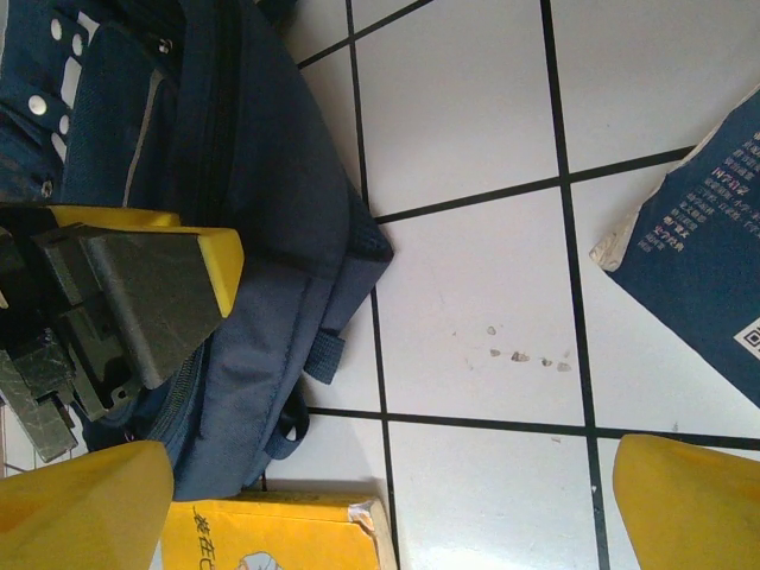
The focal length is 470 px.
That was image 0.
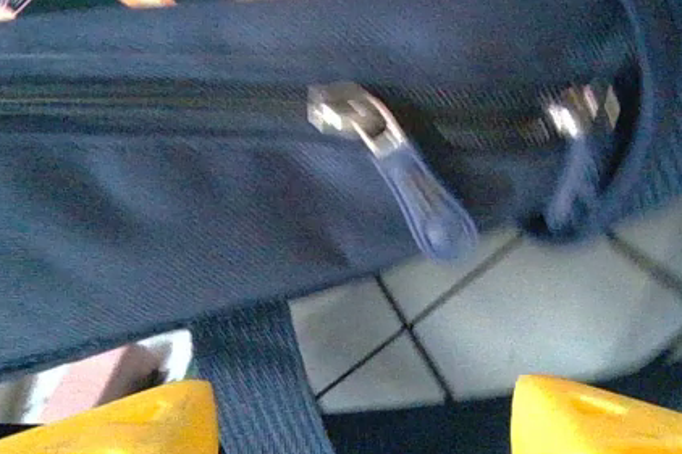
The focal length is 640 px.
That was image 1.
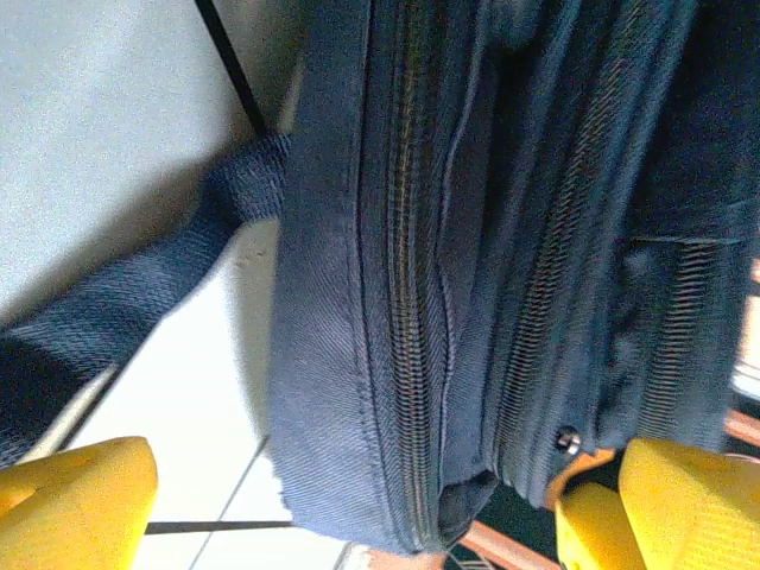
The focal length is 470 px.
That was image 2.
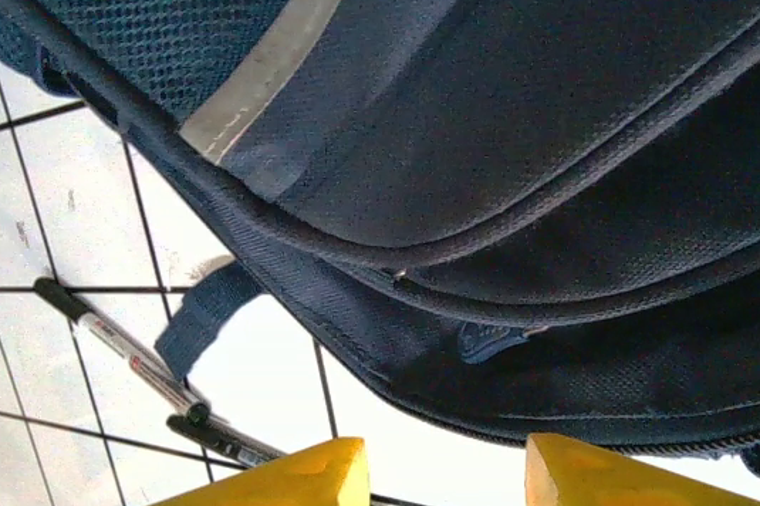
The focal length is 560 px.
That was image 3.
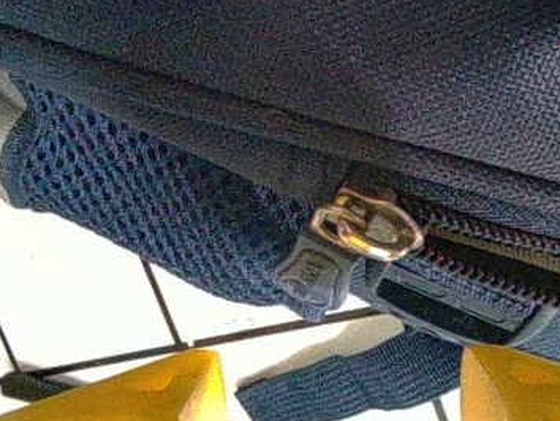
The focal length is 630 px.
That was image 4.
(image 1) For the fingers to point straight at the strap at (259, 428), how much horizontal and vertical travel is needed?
left 0.022 m, down 0.044 m
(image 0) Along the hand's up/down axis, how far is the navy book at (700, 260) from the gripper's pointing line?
up 0.015 m
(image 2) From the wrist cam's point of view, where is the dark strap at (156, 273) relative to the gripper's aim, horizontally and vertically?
left 0.048 m, up 0.031 m
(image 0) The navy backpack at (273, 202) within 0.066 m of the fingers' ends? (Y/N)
N
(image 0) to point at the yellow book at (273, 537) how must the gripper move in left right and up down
left 0.065 m, down 0.179 m
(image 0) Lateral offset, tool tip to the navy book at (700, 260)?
right 0.100 m
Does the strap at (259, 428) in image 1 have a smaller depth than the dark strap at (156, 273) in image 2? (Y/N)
N
